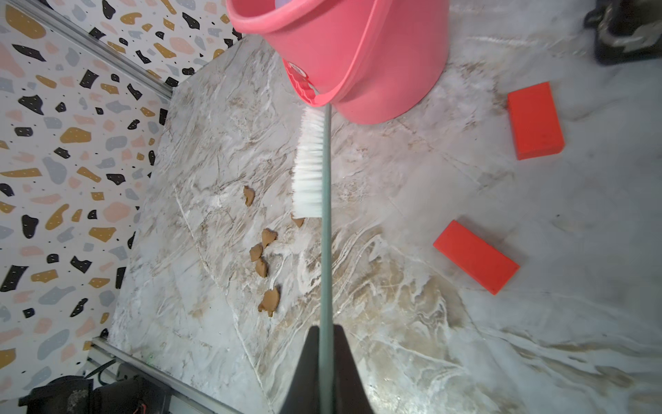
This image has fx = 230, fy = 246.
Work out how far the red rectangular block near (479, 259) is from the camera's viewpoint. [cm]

20.0

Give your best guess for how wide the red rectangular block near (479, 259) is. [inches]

1.1

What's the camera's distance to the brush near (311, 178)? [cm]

11.8

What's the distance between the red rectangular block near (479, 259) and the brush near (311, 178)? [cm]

17.1

